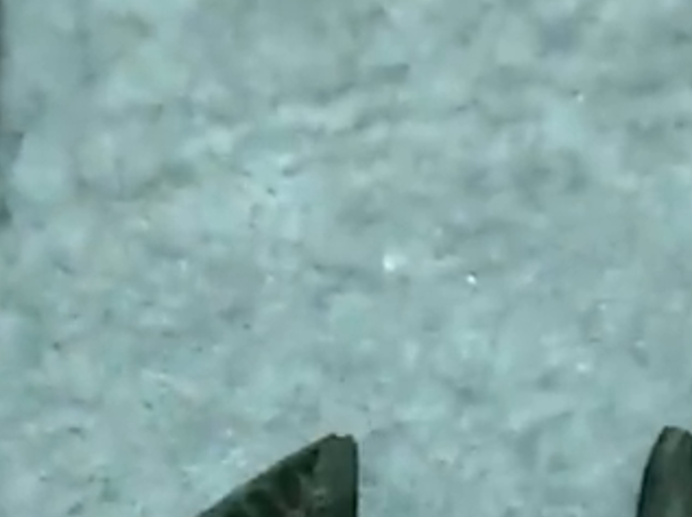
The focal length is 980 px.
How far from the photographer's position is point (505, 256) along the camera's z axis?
0.428ft

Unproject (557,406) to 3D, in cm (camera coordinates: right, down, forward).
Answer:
(2.8, 2.0, 12.8)

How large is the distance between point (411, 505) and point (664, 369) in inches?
1.49

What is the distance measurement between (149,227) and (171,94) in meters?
0.019

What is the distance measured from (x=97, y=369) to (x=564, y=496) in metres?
0.065

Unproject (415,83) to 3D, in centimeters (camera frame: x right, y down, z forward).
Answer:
(1.0, -2.4, 13.4)

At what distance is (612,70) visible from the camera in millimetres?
130

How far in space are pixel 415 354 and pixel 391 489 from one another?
0.72 inches

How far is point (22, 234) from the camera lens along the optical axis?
0.141 metres

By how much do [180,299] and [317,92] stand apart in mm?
34

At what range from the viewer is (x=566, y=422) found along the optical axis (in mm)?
127

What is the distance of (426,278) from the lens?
0.132m

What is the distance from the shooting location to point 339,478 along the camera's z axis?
0.370ft

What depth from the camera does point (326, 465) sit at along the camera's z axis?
11.4 centimetres

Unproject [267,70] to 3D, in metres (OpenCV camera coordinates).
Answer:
(-0.011, -0.026, 0.137)

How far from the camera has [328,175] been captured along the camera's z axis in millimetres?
135

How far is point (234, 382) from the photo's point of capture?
13.4 cm
